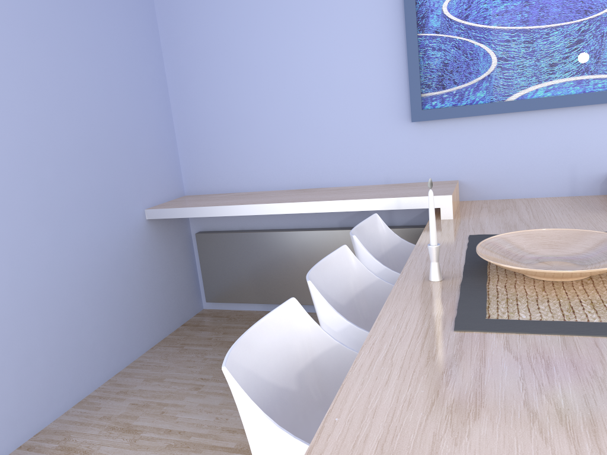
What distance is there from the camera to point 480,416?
101cm

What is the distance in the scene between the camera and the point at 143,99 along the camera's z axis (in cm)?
325

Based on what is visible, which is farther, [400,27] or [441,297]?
[400,27]

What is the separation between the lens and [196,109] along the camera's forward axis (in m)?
3.46

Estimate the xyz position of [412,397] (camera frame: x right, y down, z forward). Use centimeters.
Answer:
(23, 35, 110)

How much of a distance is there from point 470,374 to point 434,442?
0.26 m

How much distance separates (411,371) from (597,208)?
1.78 m

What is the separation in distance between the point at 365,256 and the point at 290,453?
3.81ft

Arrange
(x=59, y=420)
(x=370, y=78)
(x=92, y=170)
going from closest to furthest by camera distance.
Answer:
(x=59, y=420)
(x=92, y=170)
(x=370, y=78)

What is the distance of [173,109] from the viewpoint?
3516 mm

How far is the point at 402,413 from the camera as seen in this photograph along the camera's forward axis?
3.42 feet

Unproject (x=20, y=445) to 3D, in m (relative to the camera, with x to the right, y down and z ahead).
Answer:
(-1.27, 0.98, 2.36)

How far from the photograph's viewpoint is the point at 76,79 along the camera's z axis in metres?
2.74

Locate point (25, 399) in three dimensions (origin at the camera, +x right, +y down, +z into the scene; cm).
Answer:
(-127, 78, 239)

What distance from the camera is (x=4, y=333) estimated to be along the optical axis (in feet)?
7.55

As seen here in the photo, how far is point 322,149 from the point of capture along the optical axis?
3232mm

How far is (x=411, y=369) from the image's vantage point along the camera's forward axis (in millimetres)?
1209

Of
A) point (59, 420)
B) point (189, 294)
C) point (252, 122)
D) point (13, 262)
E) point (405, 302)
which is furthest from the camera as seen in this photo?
point (189, 294)

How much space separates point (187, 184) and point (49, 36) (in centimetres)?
130

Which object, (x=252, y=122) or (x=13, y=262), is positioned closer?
(x=13, y=262)

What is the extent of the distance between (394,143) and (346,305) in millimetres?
1357

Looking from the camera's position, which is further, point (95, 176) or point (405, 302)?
point (95, 176)

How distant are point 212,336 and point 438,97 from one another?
1.97 meters
